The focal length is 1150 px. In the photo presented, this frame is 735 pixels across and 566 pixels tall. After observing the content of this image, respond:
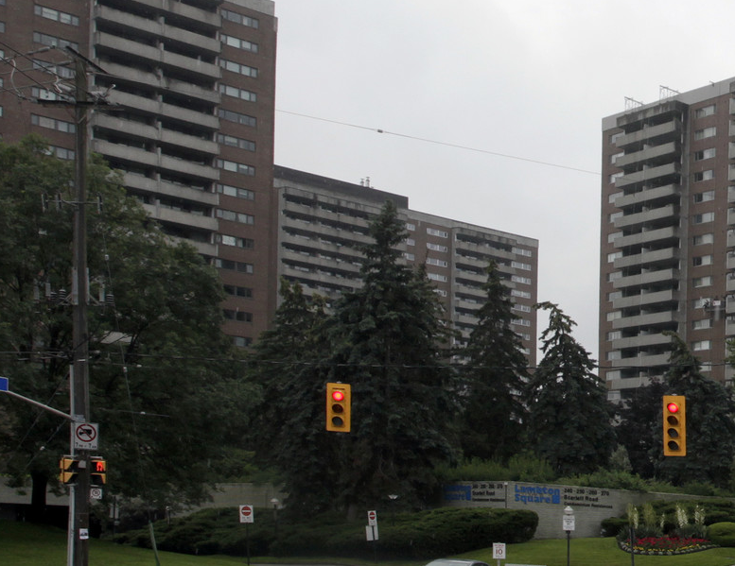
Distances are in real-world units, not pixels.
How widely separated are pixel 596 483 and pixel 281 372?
795 inches

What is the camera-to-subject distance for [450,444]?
2366 inches

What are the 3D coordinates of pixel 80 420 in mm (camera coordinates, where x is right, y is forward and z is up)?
(-7764, 30932, -3717)

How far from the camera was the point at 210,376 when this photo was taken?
49527 mm

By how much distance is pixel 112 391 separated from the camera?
47433 millimetres

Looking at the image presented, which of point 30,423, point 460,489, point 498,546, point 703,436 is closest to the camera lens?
point 498,546

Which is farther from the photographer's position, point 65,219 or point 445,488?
point 445,488

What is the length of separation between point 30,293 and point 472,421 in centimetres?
3197

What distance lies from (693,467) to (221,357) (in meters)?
32.0

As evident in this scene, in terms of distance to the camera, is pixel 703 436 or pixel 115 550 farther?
pixel 703 436

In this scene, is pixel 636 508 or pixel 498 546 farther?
pixel 636 508

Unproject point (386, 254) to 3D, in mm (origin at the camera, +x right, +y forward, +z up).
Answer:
(949, 57691, 1425)

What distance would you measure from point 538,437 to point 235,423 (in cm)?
2258

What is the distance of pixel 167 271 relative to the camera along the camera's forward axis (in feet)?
163

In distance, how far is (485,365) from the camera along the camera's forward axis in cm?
6942

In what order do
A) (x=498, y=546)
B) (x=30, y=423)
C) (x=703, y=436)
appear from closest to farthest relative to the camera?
(x=498, y=546) → (x=30, y=423) → (x=703, y=436)

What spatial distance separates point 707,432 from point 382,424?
2444 cm

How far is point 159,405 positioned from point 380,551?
11.8 meters

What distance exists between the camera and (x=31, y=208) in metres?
45.8

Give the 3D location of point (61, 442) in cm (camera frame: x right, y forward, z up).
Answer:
(-1185, 4426, -620)

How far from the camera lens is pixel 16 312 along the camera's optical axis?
41.9 m

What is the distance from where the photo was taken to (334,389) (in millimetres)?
30021

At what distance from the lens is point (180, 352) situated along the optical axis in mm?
47993
